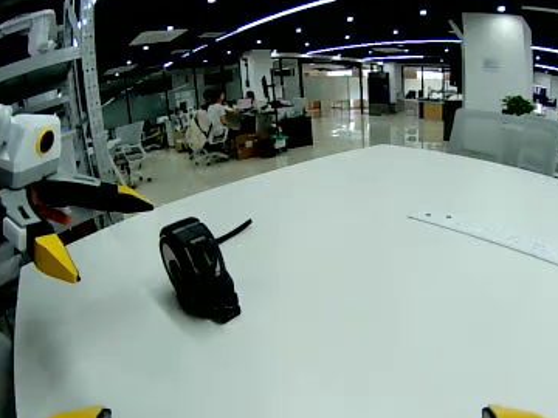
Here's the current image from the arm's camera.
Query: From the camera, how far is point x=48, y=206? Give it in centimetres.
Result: ~29.7 centimetres
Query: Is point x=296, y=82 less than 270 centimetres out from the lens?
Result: no
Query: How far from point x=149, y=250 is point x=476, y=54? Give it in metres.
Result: ~6.064 metres
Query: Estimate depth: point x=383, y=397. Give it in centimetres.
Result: ~19.3 centimetres
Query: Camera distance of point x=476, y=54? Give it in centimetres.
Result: ~449.4 centimetres
